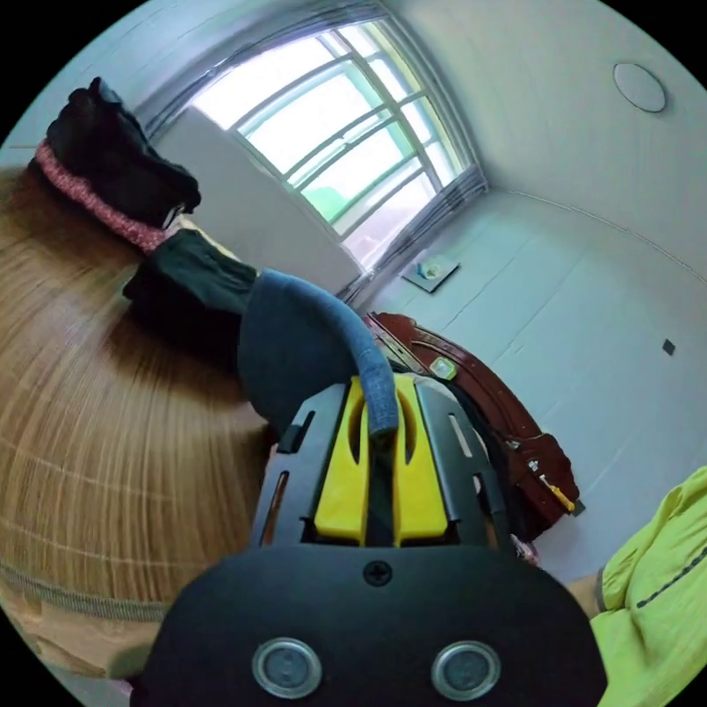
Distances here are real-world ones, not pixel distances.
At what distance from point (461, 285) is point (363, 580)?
3166 millimetres

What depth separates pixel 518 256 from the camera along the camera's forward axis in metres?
2.476

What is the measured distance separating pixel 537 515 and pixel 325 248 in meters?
3.432

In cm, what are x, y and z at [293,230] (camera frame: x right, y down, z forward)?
(-71.3, -144.5, 271.7)

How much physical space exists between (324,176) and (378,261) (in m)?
1.358

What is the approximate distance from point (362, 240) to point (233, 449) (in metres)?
3.453

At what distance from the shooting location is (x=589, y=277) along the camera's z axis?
1.829 m

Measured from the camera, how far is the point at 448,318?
2709mm

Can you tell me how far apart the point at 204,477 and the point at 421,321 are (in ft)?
9.473

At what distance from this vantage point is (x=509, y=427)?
5.550 ft

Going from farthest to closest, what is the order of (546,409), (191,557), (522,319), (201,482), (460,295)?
(460,295) > (522,319) > (546,409) > (201,482) > (191,557)

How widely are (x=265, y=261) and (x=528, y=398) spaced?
122.13 inches

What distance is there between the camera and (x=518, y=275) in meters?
2.377

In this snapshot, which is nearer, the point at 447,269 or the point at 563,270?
the point at 563,270

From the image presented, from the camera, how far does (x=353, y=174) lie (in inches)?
108.11

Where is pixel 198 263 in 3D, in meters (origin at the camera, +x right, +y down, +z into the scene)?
(-0.391, -0.231, 0.542)

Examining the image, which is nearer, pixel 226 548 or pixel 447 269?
pixel 226 548

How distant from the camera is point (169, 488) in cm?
22.7

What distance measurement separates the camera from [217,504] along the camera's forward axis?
26.0cm

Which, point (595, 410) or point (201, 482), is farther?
point (595, 410)

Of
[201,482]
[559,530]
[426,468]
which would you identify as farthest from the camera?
[559,530]

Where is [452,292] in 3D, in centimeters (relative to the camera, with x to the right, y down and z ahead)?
(118.9, -76.8, 283.1)

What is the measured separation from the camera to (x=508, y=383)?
1.981 metres
